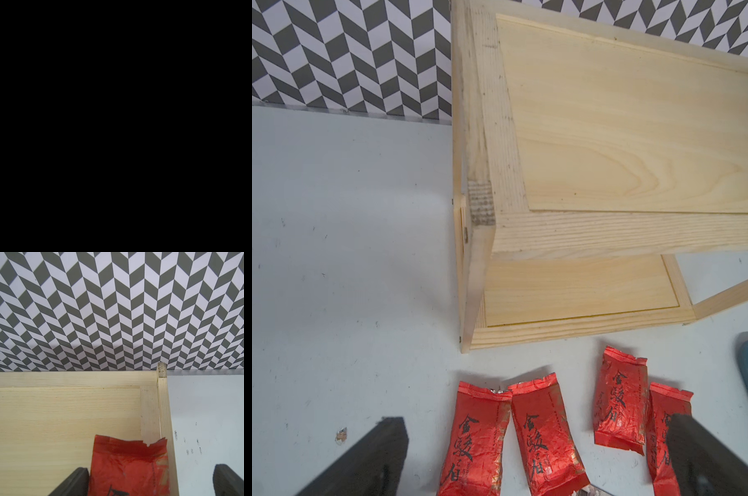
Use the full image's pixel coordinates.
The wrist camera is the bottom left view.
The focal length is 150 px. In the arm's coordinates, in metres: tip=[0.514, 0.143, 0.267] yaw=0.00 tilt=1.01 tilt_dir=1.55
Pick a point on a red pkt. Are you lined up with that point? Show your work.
Red pkt: pixel (125, 476)
Spot straight below the gripper: (141, 469)
Gap right in the image ≈ -0.010 m
Gap up in the image ≈ -0.004 m
Image right, in the arm's axes = (cos(yaw), sin(yaw)) = (cos(0.00), sin(0.00)) = (1.000, 0.000)
Image up, in the arm's axes = (-sin(yaw), cos(yaw)) = (0.000, 1.000)
Move = gap right * image right + gap up * image up = -0.010 * (1.000, 0.000) + (-0.004) * (0.000, 1.000) = (-0.010, -0.004) m
New position = tip + move = (0.514, 0.143) + (-0.010, -0.004) = (0.504, 0.139) m
Distance to move = sqrt((-0.010)^2 + (-0.004)^2) = 0.011 m
Lined up (within 0.02 m)? 0.011 < 0.02, so yes
